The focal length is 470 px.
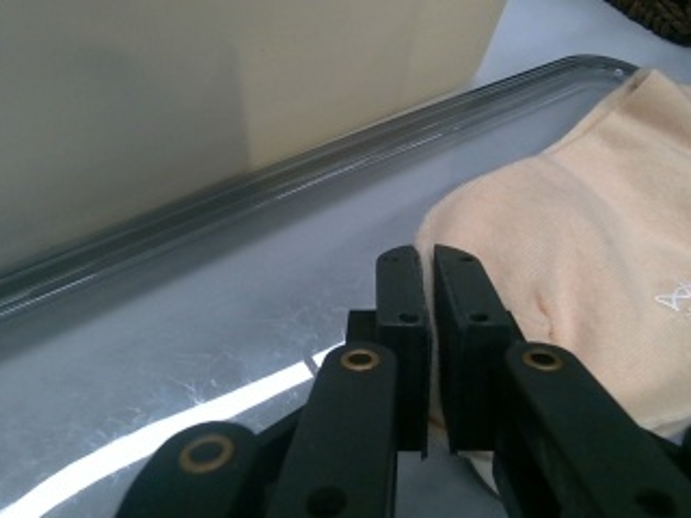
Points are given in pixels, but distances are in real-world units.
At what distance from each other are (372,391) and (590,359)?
0.184 ft

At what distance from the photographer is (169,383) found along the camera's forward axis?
117 mm

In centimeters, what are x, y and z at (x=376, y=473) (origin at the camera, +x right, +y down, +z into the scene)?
(0.4, 2.4, 5.2)

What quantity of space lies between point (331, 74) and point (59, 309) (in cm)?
9.7

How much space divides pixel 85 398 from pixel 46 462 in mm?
15

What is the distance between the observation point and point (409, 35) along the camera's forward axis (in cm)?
14.2

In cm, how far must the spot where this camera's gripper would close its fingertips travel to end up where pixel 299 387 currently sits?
3.8

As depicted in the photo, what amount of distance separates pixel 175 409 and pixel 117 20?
8.4cm

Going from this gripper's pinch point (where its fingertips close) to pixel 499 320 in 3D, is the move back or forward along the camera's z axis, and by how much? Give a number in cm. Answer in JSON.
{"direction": "back", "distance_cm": 3.8}

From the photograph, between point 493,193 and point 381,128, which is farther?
point 381,128

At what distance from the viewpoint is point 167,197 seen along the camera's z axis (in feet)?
0.45

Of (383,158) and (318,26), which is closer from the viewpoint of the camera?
(318,26)

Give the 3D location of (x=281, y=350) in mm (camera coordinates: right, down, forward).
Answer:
(-16, 24, 123)

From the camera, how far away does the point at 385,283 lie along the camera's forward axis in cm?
9.0

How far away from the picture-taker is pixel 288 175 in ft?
0.49

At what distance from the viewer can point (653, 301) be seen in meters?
0.11

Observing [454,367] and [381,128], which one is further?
[381,128]

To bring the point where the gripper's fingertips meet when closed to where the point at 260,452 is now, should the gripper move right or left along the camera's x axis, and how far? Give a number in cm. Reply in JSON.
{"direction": "left", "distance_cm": 2.8}

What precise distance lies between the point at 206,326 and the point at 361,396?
0.239 ft

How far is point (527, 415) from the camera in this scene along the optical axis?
61mm

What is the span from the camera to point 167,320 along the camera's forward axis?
4.95 inches

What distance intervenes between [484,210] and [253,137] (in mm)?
69

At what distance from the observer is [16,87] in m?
0.09

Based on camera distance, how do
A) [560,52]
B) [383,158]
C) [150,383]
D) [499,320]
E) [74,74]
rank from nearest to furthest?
[499,320]
[74,74]
[150,383]
[383,158]
[560,52]

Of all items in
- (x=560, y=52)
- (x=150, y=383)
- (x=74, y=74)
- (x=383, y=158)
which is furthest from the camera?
(x=560, y=52)

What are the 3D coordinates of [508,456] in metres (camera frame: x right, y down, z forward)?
(0.025, 0.031, 0.071)

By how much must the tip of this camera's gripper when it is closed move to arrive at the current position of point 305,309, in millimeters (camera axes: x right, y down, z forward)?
(-28, 6, 17)
